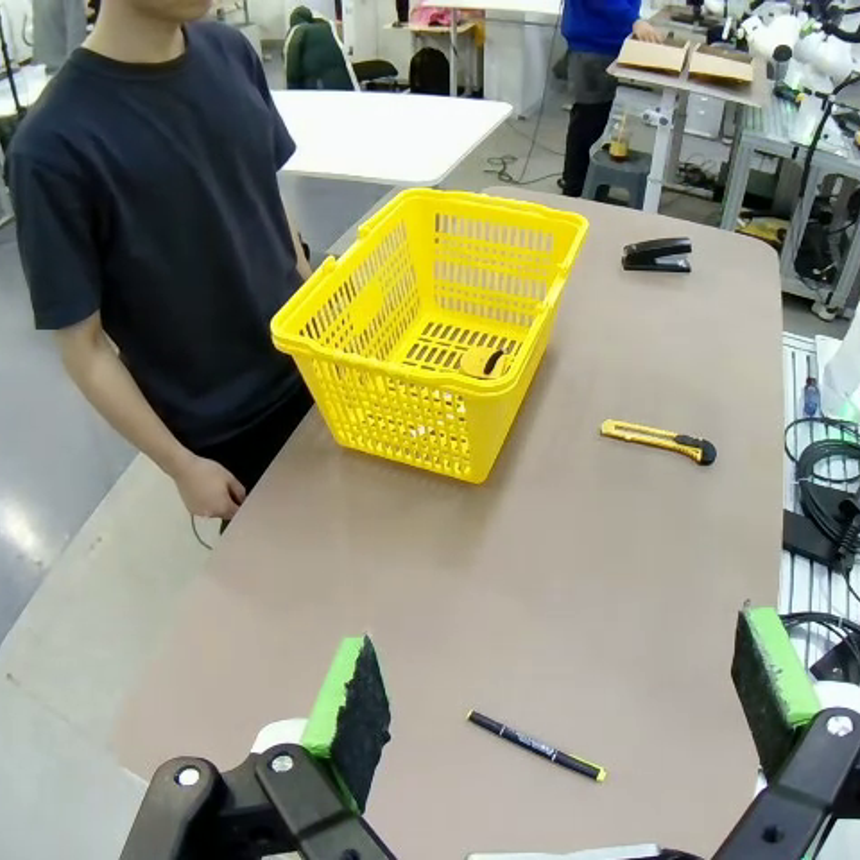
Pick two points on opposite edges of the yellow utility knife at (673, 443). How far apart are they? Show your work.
True size ≈ 14.3 cm
Edges: (604, 422), (715, 456)
Apparent size = √((715 − 604)² + (456 − 422)²) = 116 px
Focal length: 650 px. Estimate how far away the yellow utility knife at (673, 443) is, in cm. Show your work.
Distance = focal length × true size / apparent size = 650 × 14.3 / 116 = 80.1 cm
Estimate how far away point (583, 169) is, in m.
2.805
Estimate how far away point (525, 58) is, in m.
3.668
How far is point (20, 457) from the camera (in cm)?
187.5
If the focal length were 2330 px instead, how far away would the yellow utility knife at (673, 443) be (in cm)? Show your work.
Distance = focal length × true size / apparent size = 2330 × 14.3 / 116 = 287.2 cm
